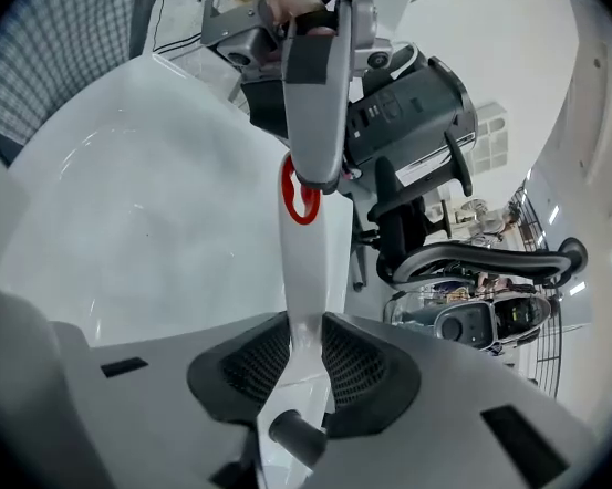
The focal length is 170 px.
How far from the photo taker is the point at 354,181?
1.346 m

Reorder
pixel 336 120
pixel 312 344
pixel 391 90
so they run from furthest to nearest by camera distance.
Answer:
pixel 391 90 > pixel 312 344 > pixel 336 120

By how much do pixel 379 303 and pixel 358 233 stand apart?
0.748 metres

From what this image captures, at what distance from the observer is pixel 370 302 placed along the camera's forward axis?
47.45 inches

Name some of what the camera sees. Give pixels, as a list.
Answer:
- white squeegee [304,251]

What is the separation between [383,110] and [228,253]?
135.2 cm

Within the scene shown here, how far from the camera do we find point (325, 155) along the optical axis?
75 millimetres

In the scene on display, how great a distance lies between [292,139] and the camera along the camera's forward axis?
0.073 meters

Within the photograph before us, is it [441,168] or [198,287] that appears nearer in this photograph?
[198,287]

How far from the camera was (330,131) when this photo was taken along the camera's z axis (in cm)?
6.7

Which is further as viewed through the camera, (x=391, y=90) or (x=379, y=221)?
(x=391, y=90)

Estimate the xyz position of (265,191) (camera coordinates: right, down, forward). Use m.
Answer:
(-0.053, -0.067, 0.205)

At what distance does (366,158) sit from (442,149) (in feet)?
1.907

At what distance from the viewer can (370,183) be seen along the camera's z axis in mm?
1352

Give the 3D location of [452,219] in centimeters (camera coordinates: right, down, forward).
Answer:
(284.6, -44.7, 261.1)

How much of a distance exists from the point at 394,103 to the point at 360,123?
289mm

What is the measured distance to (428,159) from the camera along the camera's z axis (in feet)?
3.337

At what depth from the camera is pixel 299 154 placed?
0.078 meters
